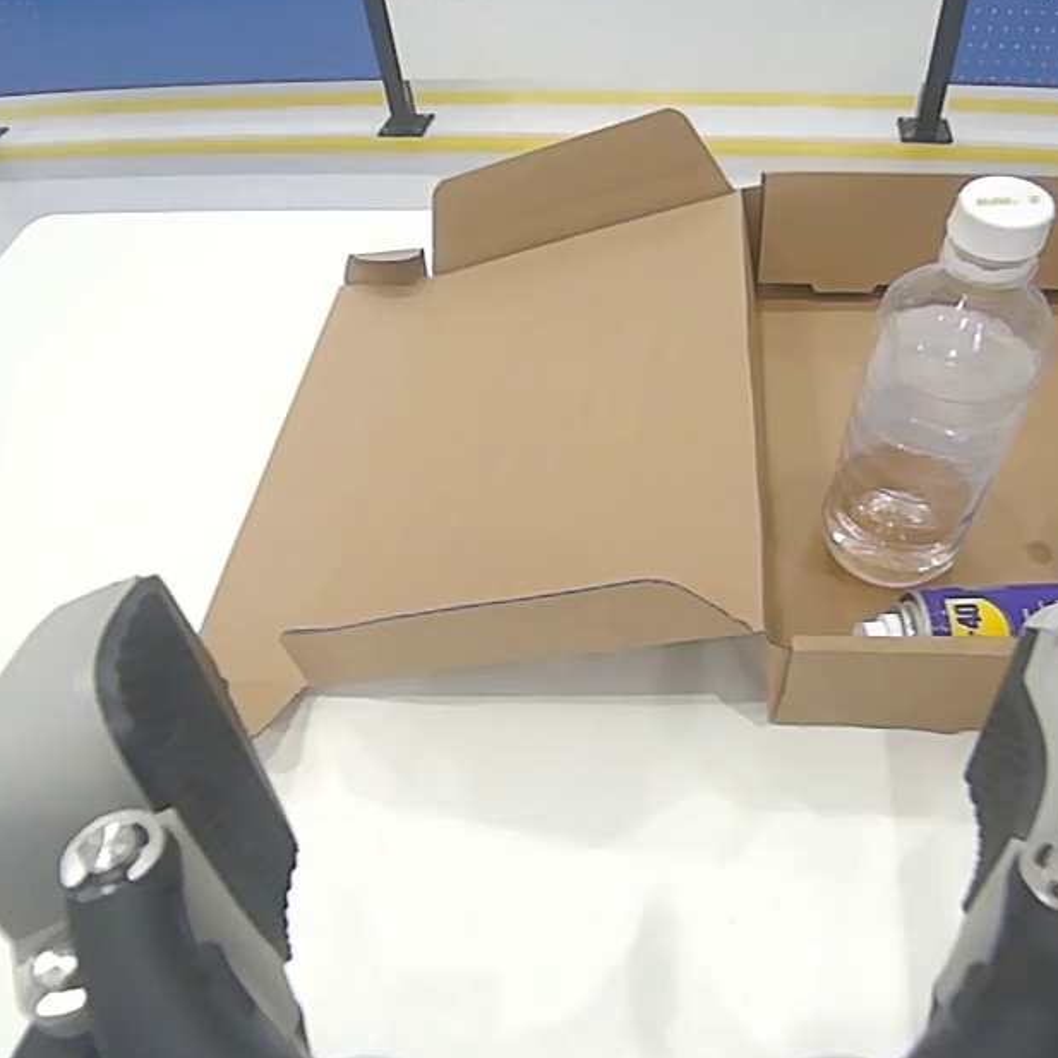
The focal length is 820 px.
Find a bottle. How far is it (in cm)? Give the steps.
Pixel: (962, 343)
Edges: (871, 359), (1026, 404)
Size in pixels = sqrt((1026 - 871)**2 + (404 - 359)**2) = 161 px
Actual size ~ 5.8 cm
Depth = focal length * actual size / size in pixels = 820 * 5.8 / 161 = 29.5 cm
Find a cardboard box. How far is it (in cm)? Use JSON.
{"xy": [582, 438], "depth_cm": 40.2}
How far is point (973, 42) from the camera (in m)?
2.03
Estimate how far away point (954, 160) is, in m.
2.06
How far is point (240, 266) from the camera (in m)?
0.58
